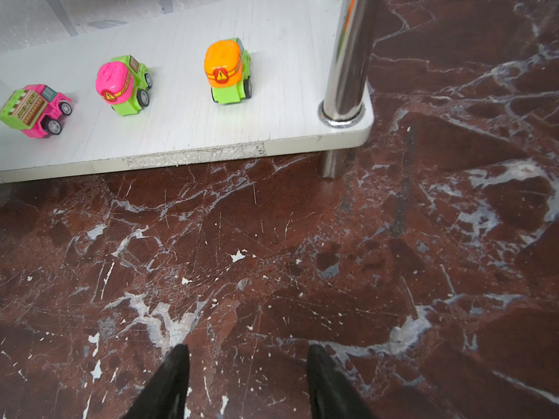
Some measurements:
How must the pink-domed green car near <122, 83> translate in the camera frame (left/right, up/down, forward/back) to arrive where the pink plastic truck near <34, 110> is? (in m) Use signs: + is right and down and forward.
[-0.087, 0.012, 0.019]
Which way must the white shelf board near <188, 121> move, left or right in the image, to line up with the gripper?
right
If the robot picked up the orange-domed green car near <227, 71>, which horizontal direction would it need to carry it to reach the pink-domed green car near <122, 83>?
left
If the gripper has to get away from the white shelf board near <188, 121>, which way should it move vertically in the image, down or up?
down
